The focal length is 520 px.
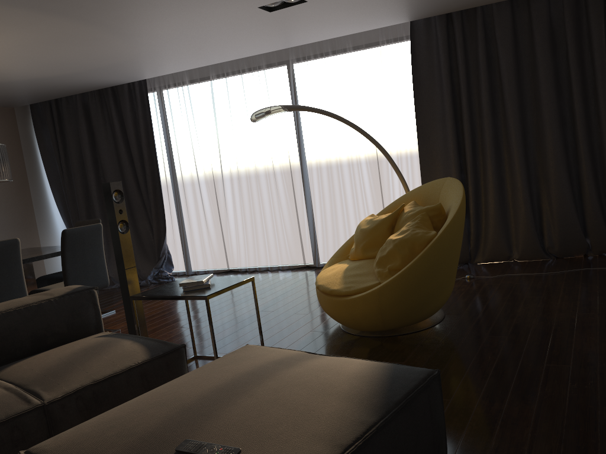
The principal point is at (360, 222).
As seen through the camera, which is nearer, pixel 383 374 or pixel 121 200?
pixel 383 374

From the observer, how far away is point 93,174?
6922 mm

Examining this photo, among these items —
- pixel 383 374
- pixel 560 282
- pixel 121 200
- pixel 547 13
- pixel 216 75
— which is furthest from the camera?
pixel 216 75

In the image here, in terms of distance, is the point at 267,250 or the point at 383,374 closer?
the point at 383,374

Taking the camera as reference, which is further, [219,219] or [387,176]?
[219,219]

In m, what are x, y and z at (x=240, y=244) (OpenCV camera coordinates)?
(-1.52, 0.29, 6.63)

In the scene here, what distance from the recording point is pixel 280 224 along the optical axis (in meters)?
6.43

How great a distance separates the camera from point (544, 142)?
499cm

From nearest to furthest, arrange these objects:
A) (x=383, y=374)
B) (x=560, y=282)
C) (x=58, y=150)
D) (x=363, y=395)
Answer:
(x=363, y=395) < (x=383, y=374) < (x=560, y=282) < (x=58, y=150)

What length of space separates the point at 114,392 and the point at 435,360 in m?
1.70

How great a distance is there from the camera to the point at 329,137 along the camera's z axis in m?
6.05

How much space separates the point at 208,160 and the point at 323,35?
2371mm

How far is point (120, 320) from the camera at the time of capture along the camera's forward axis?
494 cm

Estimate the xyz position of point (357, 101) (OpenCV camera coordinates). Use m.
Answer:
(-0.03, -1.35, 5.85)

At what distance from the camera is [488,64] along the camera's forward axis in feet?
16.6

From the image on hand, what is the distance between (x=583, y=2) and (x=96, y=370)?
480 cm

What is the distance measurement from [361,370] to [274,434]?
0.50 meters

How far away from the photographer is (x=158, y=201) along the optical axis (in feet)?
22.3

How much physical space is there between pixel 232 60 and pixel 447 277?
12.4 ft

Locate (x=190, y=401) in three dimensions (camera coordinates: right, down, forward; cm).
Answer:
(-59, 63, 182)

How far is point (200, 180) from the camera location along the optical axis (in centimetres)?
665

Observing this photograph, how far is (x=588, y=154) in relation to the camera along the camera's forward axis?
15.9ft

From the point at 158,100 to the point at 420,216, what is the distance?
4556 mm
